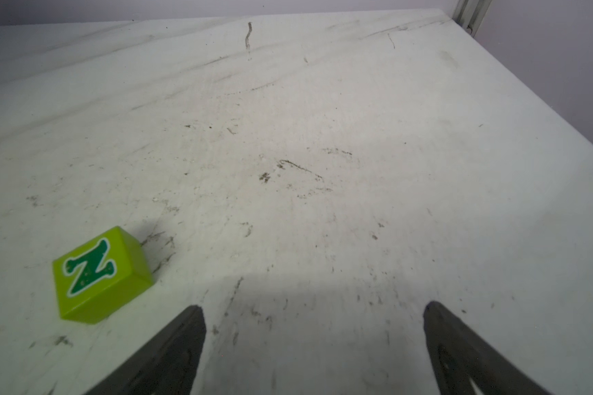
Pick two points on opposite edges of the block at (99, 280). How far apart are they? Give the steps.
Real size ~ 3.3 cm
Opposite edges: (80, 246), (116, 309)
Apparent size = sqrt((116 - 80)**2 + (309 - 246)**2) = 73 px
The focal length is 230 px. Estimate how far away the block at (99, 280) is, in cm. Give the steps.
Depth = focal length * real size / apparent size = 230 * 3.3 / 73 = 10.4 cm
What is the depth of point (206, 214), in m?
0.14
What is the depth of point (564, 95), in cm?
25.5
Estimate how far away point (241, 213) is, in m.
0.14
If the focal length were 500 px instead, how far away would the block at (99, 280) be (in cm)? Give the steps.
Depth = focal length * real size / apparent size = 500 * 3.3 / 73 = 22.6 cm
